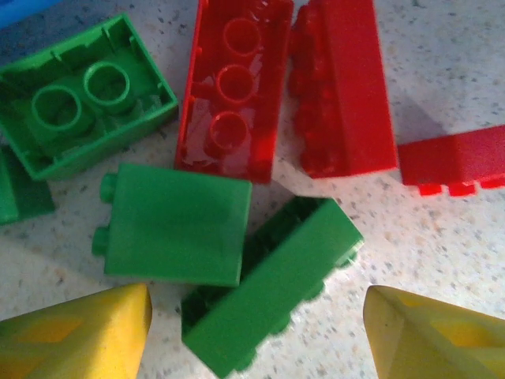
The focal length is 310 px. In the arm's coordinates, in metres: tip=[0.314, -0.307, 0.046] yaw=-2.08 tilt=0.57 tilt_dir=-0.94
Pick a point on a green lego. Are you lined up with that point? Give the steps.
Green lego: at (311, 238)
Going straight down, the gripper lands at: (256, 301)
Gap right in the image ~ 0.018 m
Gap up in the image ~ 0.018 m
Image right, in the arm's axes = (cos(yaw), sin(yaw)) = (cos(-2.08), sin(-2.08)) = (-0.487, -0.873)
Image up, in the arm's axes = (-sin(yaw), cos(yaw)) = (0.873, -0.487)
Move = gap right * image right + gap up * image up = 0.018 * (-0.487, -0.873) + 0.018 * (0.873, -0.487) = (0.007, -0.024) m
Target = tip + move = (0.314, -0.307) + (0.007, -0.024) = (0.321, -0.331) m
Distance to move = sqrt(0.007**2 + (-0.024)**2) = 0.025 m
Lined up (within 0.02 m)? 0.025 >= 0.02, so no
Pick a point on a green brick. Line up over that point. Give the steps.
Green brick: at (177, 227)
Going straight down, the gripper lands at: (256, 301)
Gap right in the image ~ -0.023 m
Gap up in the image ~ 0.023 m
Image right, in the arm's axes = (cos(yaw), sin(yaw)) = (cos(-2.08), sin(-2.08)) = (-0.487, -0.873)
Image up, in the arm's axes = (-sin(yaw), cos(yaw)) = (0.873, -0.487)
Move = gap right * image right + gap up * image up = -0.023 * (-0.487, -0.873) + 0.023 * (0.873, -0.487) = (0.031, 0.009) m
Target = tip + move = (0.314, -0.307) + (0.031, 0.009) = (0.345, -0.298) m
Distance to move = sqrt(0.031**2 + 0.009**2) = 0.032 m
Lined up to begin with (within 0.02 m)? 0.032 >= 0.02, so no
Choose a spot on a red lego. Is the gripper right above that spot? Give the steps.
Red lego: at (239, 57)
Going straight down, the gripper lands at: (256, 301)
Gap right in the image ~ -0.004 m
Gap up in the image ~ 0.078 m
Image right, in the arm's axes = (cos(yaw), sin(yaw)) = (cos(-2.08), sin(-2.08)) = (-0.487, -0.873)
Image up, in the arm's axes = (-sin(yaw), cos(yaw)) = (0.873, -0.487)
Move = gap right * image right + gap up * image up = -0.004 * (-0.487, -0.873) + 0.078 * (0.873, -0.487) = (0.070, -0.034) m
Target = tip + move = (0.314, -0.307) + (0.070, -0.034) = (0.384, -0.341) m
Distance to move = sqrt(0.070**2 + (-0.034)**2) = 0.078 m
Lined up (within 0.02 m)? 0.078 >= 0.02, so no
